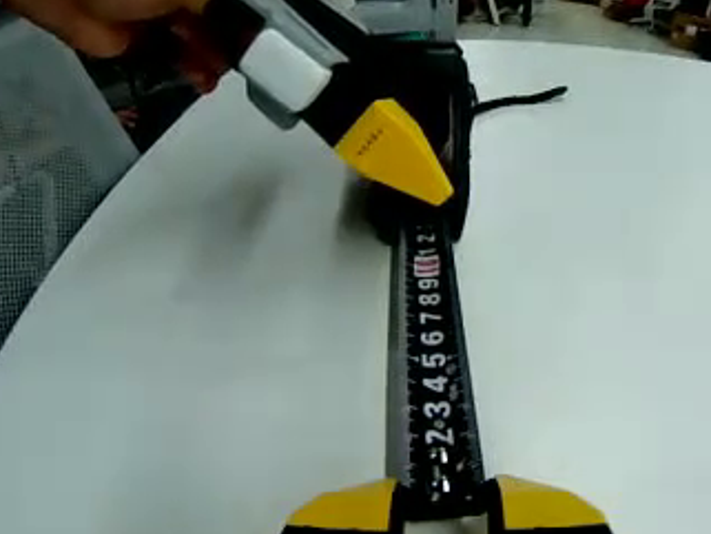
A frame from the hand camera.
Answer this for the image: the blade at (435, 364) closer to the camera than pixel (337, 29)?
yep
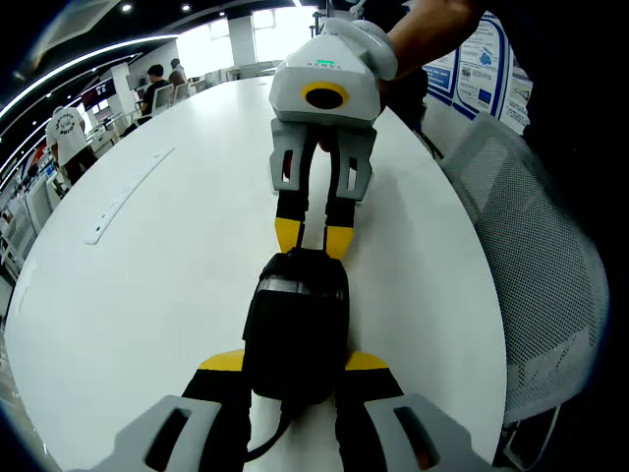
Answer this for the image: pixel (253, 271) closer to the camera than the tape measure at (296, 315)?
nope
